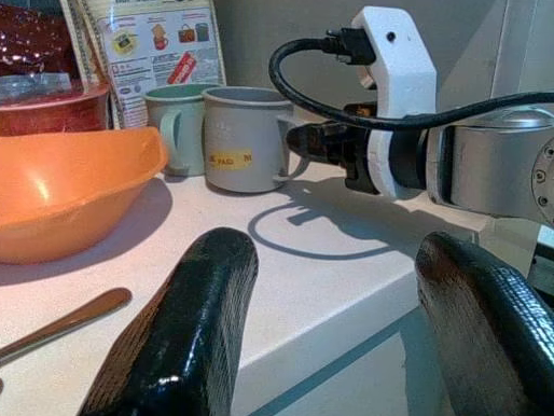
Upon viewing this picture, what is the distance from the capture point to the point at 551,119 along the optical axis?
7.80 inches

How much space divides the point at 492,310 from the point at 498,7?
0.281 m

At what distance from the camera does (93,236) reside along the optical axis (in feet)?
0.984

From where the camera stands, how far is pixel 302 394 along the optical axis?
0.868 ft

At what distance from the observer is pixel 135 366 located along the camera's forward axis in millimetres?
61

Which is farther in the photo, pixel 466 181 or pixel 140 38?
pixel 140 38

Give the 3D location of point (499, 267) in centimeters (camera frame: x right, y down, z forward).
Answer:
(3.9, 1.1, 7.5)

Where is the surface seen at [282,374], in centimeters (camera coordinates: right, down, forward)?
(0.3, 8.6, 22.6)

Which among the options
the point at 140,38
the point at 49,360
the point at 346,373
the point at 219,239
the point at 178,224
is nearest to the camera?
the point at 219,239

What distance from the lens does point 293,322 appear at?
0.234 meters

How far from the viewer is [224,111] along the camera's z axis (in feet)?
1.167

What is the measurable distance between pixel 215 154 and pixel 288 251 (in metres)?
0.121

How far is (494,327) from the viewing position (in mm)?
64

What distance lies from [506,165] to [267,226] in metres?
0.181

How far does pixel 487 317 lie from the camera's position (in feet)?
0.217

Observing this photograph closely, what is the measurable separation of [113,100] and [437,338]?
446mm

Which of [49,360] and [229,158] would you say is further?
[229,158]

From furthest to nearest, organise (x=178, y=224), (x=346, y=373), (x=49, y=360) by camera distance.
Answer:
(x=178, y=224), (x=346, y=373), (x=49, y=360)

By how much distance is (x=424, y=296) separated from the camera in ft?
0.337

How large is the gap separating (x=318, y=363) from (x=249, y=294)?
0.514ft

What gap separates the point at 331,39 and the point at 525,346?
20.6 centimetres

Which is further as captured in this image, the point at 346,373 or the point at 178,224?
the point at 178,224

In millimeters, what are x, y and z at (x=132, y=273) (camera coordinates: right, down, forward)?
(-93, 42, 288)
